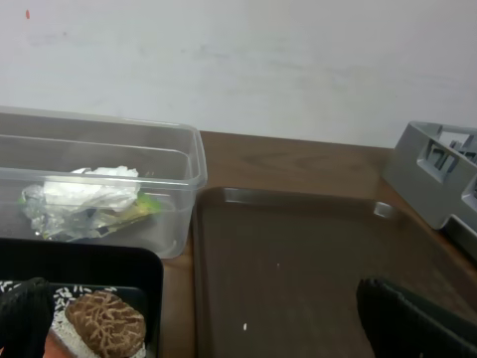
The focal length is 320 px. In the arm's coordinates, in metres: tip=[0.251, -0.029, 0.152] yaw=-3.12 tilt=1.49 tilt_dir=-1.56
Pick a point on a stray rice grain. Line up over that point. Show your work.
Stray rice grain: at (245, 325)
Going straight down, the gripper lands: below the picture
Gap right in the picture ≈ 0.060 m
Gap up in the picture ≈ 0.108 m
Picture right, in the arm's axes = (cos(yaw), sin(yaw)) = (cos(-3.12), sin(-3.12)) = (-1.000, -0.022)
Picture up, in the arm's axes = (-sin(yaw), cos(yaw)) = (0.022, -1.000)
Move = gap right * picture right + gap up * picture up = 0.060 * (-1.000, -0.022) + 0.108 * (0.022, -1.000) = (-0.058, -0.109) m
Target = tip + move = (0.251, -0.029) + (-0.058, -0.109) = (0.193, -0.138) m
Distance to move = sqrt((-0.058)^2 + (-0.109)^2) = 0.123 m
Lined up already (within 0.02 m)? 0.123 >= 0.02, so no
